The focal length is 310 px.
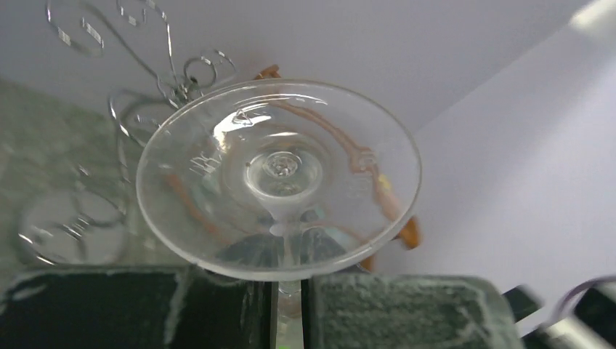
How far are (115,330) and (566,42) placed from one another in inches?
42.45

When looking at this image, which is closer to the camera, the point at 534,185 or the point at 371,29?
the point at 371,29

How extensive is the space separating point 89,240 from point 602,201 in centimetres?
97.6

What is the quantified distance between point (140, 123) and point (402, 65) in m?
0.64

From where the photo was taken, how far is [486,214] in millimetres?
802

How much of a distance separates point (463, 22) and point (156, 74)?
69.3 cm

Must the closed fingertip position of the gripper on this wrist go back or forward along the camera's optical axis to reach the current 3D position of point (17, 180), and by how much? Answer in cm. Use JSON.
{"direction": "forward", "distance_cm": 31.3}

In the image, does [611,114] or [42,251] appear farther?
[611,114]

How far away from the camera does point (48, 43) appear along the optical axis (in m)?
0.53

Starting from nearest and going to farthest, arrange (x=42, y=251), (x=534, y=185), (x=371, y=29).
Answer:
(x=42, y=251), (x=371, y=29), (x=534, y=185)

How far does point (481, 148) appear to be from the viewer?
0.86 m

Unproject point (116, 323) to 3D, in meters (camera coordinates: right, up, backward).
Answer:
(-0.019, -0.015, -0.031)

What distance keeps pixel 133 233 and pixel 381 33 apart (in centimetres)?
64.5

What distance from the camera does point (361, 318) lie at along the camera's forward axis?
31 mm

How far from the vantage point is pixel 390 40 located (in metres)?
0.72

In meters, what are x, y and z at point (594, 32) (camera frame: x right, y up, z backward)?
(0.700, 0.351, -0.757)

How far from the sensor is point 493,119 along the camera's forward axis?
856mm

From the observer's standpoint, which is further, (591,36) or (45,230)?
(591,36)

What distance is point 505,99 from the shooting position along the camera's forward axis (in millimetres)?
849

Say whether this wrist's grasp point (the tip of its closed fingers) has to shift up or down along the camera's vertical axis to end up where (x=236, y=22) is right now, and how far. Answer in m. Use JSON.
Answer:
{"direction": "up", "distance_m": 0.308}

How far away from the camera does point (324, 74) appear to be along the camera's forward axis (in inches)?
29.10

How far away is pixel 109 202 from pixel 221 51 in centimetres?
35.5

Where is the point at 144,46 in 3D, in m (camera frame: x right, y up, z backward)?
(-0.303, 0.242, -0.577)

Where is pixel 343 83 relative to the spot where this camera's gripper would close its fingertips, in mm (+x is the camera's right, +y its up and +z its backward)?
(97, 246, -627)

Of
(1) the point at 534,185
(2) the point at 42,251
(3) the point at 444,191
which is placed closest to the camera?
(2) the point at 42,251

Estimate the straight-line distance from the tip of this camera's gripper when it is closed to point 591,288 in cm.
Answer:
28.0

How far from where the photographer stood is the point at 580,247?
2.165 feet
